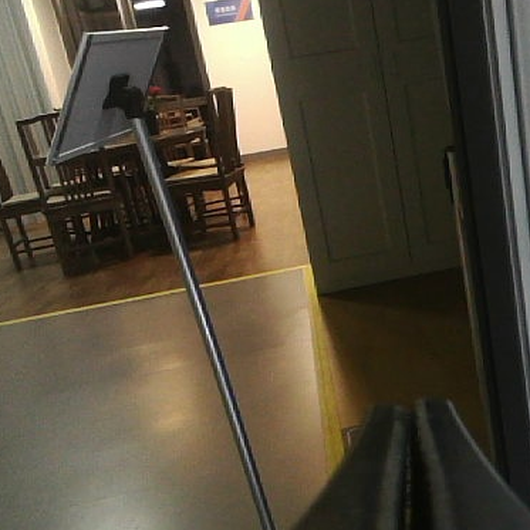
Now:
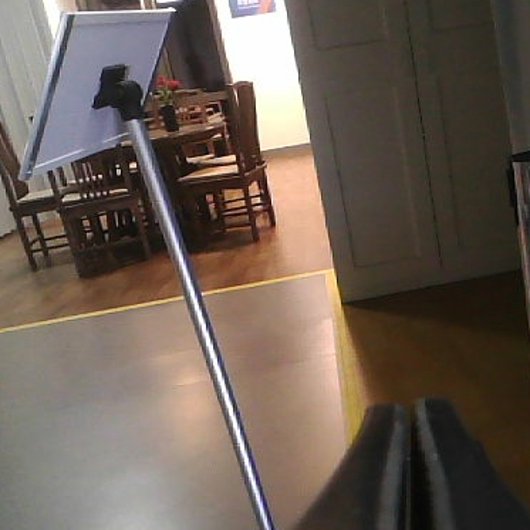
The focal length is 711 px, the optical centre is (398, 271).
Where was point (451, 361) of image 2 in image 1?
[417, 343]
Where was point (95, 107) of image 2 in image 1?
[105, 108]
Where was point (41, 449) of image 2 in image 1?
[37, 428]
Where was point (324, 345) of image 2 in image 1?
[300, 332]
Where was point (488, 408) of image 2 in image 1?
[448, 381]
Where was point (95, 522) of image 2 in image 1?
[92, 486]
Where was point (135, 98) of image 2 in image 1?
[138, 101]
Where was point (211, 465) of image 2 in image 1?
[196, 436]
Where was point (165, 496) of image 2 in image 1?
[155, 463]
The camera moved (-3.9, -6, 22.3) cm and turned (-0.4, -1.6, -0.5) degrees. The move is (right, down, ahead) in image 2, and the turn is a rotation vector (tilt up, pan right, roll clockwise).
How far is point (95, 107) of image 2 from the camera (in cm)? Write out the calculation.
Match in image 1: (105, 108)
Lens distortion: too large to triangulate
Estimated depth ~ 94.7 cm
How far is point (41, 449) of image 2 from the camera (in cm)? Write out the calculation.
Match in image 1: (37, 428)
Lens distortion: too large to triangulate
Estimated depth ~ 233.6 cm
